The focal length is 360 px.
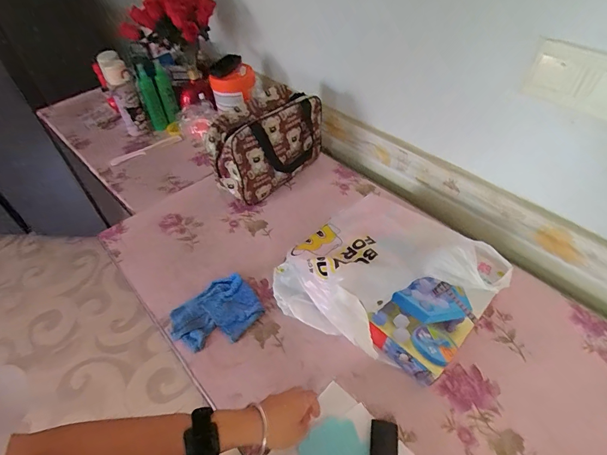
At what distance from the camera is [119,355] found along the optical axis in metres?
1.491

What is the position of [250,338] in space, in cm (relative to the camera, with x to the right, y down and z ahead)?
(-9.3, 19.7, 64.2)

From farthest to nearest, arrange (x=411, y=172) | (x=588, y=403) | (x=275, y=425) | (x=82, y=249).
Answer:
(x=82, y=249) > (x=411, y=172) > (x=588, y=403) > (x=275, y=425)

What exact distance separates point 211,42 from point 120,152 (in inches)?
16.56

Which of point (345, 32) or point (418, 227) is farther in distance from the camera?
point (345, 32)

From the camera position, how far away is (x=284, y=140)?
83.0 cm

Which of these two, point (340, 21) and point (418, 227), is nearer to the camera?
point (418, 227)

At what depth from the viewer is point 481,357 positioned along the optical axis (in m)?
0.610

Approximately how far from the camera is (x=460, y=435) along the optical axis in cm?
53.0

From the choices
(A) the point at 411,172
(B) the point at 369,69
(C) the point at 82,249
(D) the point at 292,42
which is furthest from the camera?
(C) the point at 82,249

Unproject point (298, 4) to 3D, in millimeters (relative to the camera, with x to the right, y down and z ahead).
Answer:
(-15, -667, 1079)

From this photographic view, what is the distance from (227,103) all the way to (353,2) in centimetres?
53.1

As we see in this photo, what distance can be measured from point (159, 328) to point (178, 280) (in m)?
0.109

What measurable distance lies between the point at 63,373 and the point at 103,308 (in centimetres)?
29.8

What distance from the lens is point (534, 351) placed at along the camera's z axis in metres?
0.614

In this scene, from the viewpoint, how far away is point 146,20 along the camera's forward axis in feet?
2.917

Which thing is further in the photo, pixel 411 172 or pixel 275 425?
pixel 411 172

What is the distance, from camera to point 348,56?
1.339 metres

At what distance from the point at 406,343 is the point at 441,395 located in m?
0.098

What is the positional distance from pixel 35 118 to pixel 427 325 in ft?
5.005

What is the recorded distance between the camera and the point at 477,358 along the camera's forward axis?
0.609m

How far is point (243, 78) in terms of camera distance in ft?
3.272

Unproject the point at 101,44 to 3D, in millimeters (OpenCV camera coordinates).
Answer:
(-553, -500, 990)
